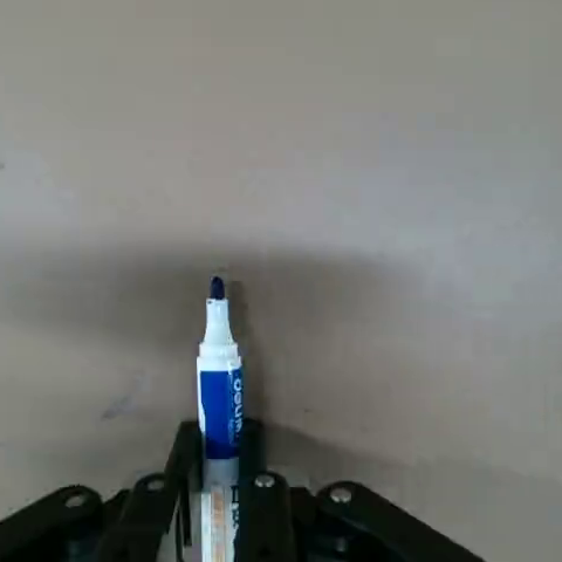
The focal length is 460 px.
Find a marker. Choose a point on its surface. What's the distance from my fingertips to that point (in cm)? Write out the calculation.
Where the fingertips would meet: pixel (224, 441), depth ≈ 15.6 cm
Marker: pixel (218, 363), depth ≈ 13.7 cm
Forward = object depth - fingertip depth = 13.7 - 15.6 = -1.9 cm
Right of the fingertips ≈ -0.1 cm
Down from the fingertips ≈ -3.0 cm
Straight-line distance = sqrt(forward^2 + right^2 + down^2) = sqrt((-1.9)^2 + (-0.1)^2 + (-3.0)^2) = 3.6 cm
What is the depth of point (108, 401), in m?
0.17
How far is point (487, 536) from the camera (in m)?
0.15
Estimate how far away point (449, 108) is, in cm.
14.5
